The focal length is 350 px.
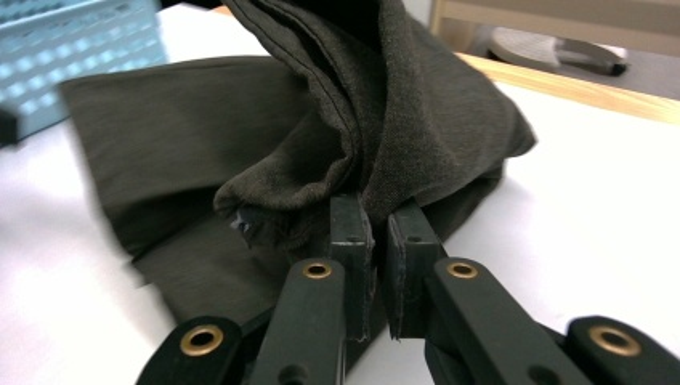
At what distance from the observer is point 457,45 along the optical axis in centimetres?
167.9

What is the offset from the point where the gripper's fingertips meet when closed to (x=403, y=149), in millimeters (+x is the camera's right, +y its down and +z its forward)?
(9, -18, -17)

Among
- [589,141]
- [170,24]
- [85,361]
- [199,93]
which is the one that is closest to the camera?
[85,361]

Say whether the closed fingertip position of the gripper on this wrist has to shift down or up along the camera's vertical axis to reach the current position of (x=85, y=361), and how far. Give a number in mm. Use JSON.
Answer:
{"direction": "down", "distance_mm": 73}

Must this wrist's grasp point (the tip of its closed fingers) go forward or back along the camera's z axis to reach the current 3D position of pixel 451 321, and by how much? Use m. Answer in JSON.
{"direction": "back", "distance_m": 0.052}

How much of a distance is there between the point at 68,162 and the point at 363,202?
0.911 feet

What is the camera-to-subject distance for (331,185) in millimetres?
117

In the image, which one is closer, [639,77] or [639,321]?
[639,321]

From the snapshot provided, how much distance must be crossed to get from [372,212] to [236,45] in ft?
1.300

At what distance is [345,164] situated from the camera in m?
0.115

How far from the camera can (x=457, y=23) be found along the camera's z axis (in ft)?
5.043

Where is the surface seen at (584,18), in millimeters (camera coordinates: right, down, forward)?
(780, -552, 1099)

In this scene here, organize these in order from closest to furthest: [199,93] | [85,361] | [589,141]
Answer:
[85,361], [199,93], [589,141]

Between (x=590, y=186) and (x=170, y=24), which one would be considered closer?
(x=590, y=186)

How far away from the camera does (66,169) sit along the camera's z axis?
26.3 cm

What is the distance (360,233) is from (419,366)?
0.106 meters

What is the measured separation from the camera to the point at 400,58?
3.66 inches

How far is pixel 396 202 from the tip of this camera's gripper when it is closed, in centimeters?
1.6

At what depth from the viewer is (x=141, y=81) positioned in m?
0.206

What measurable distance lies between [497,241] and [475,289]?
0.157 m

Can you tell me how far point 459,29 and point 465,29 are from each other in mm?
108

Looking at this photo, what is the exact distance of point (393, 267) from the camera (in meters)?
0.083

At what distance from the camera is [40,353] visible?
0.165 m

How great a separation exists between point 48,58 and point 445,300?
0.363 meters

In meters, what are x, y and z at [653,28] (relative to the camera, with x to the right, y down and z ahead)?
(0.924, -0.483, 1.022)

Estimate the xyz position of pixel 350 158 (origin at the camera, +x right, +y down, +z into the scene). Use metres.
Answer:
(0.004, -0.011, 0.114)

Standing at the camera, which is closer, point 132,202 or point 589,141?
point 132,202
